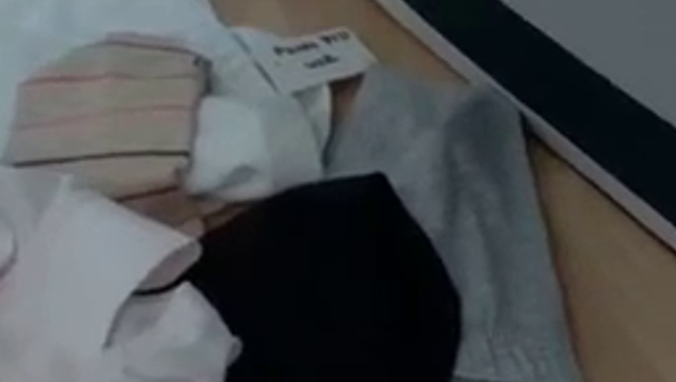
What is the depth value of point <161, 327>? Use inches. 10.6 in
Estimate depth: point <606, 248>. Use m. 0.317 m
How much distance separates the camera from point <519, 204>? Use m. 0.315 m
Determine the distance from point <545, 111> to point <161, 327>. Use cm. 16.3 cm
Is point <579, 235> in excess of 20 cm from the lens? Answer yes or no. yes
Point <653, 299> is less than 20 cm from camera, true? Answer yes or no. no
